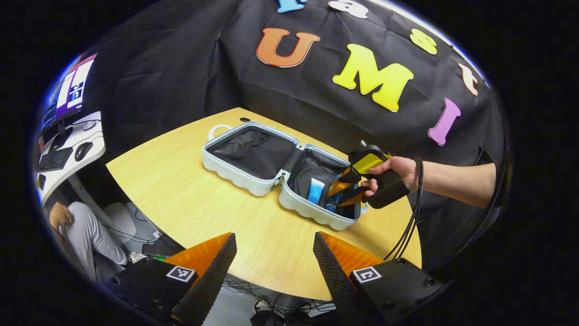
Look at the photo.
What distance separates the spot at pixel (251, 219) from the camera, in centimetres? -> 31.3 centimetres
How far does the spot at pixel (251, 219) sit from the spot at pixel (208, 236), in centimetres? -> 10.3 centimetres
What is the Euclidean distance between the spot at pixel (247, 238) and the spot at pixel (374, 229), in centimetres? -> 39.4 centimetres
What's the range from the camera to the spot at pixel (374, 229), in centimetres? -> 41.6 centimetres
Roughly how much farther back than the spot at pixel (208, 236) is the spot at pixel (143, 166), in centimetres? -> 4.5 centimetres
